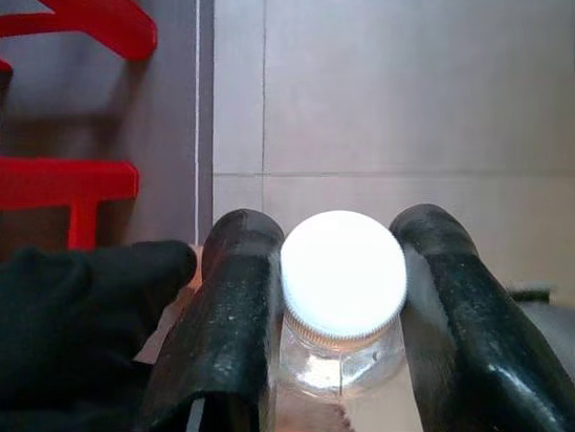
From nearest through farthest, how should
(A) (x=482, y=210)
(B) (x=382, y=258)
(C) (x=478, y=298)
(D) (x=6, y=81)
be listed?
(C) (x=478, y=298) → (B) (x=382, y=258) → (A) (x=482, y=210) → (D) (x=6, y=81)

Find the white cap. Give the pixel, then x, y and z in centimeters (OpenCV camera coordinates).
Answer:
[344, 274], at (1.1, 1.1, 8.3)

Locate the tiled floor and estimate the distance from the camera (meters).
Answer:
[410,87], 0.666 meters

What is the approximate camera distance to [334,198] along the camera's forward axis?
0.693 metres

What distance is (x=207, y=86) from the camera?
743 millimetres

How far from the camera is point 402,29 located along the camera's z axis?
2.196 ft

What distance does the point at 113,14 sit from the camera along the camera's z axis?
665 millimetres

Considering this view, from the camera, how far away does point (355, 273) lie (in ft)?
0.271

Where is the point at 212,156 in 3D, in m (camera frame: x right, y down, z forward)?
(-0.128, -0.101, 0.740)

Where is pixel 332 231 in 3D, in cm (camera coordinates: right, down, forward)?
(0.9, 0.3, 8.9)

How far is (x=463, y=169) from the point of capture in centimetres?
64.6

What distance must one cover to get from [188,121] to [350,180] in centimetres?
29.9

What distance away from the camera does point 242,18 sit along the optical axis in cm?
73.1

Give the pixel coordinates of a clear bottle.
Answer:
(338,354)

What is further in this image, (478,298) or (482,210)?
(482,210)

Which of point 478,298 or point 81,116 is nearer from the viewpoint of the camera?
point 478,298

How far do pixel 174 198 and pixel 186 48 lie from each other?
262 millimetres

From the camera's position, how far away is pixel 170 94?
756 millimetres

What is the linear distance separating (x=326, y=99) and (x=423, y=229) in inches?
25.41

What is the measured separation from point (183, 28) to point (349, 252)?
0.772m
